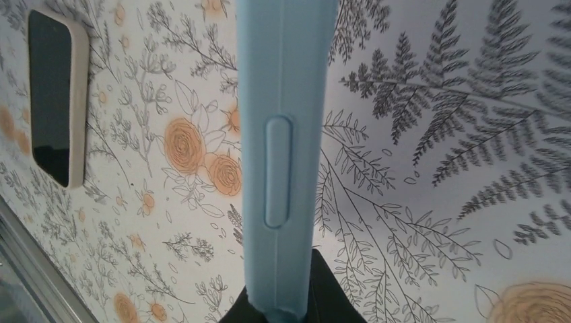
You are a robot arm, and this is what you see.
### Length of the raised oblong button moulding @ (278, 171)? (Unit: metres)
That's around 0.021 metres.

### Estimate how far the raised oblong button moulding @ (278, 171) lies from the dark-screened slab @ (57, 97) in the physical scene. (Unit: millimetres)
They're about 283 millimetres apart.

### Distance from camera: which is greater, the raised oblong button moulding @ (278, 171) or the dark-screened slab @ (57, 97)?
The dark-screened slab is further.

